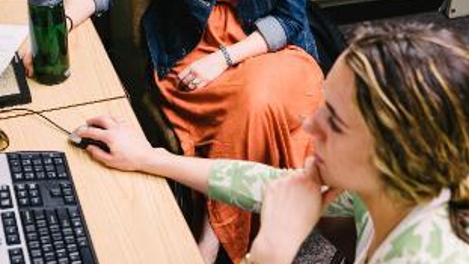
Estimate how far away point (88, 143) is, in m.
1.321
